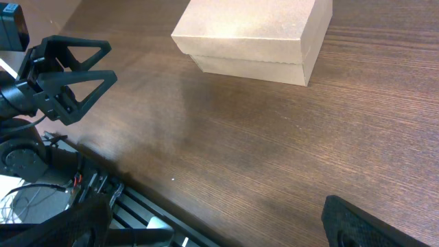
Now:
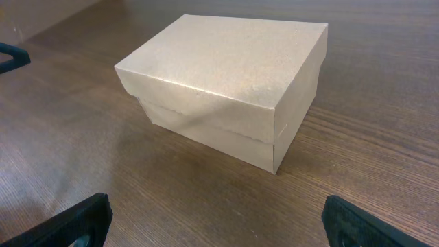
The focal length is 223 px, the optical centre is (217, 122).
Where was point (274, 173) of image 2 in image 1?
[305, 85]
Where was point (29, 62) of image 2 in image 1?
[111, 49]
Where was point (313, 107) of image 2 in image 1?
[330, 26]
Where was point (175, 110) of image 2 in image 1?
[224, 57]
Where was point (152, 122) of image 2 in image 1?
[203, 71]
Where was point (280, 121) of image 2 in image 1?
[305, 46]
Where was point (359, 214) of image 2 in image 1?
on the gripper
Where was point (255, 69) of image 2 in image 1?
[280, 11]
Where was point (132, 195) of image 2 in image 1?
[207, 124]
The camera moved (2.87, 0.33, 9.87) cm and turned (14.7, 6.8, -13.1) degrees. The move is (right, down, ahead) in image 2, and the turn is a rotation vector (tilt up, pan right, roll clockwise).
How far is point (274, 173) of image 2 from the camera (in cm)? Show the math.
Match in image 1: (305, 85)
Lens distortion: small
With the camera's turn undone = (305, 85) rotated by (-14.7, -6.8, 13.1) degrees = (275, 160)
Shift in y = 160 − 173 = -13 px
Pixels from centre = 160 − 122 = 38 px
Depth = (focal length × move down − pixels from centre × move ahead) ÷ shift = (223 × 0.33 − 38 × 9.87) ÷ (-13) = (73.59 − 375.06) ÷ (-13) = -301.47 ÷ (-13) = 23.2 cm
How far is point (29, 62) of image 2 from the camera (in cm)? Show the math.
Match in image 1: (111, 49)
Lens distortion: small
With the camera's turn undone = (111, 49) rotated by (-14.7, -6.8, 13.1) degrees = (98, 81)
Shift in x = 98 − 29 = 69 px
Pixels from centre = 98 − 217 = -119 px
Depth = (focal length × move right − pixels from centre × move ahead) ÷ shift = (223 × 2.87 − (-119) × 9.87) ÷ 69 = (640.01 − (-1174.53)) ÷ 69 = 1814.54 ÷ 69 = 26.3 cm
